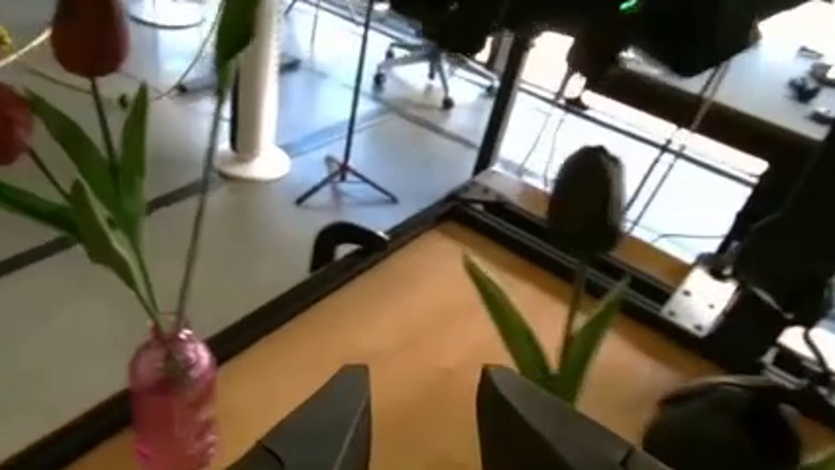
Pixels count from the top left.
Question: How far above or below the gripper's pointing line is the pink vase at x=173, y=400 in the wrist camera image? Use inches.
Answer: down 6.5in

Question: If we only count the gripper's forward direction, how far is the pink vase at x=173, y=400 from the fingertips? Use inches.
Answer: 11.3in

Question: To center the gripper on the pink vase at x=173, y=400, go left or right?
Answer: left

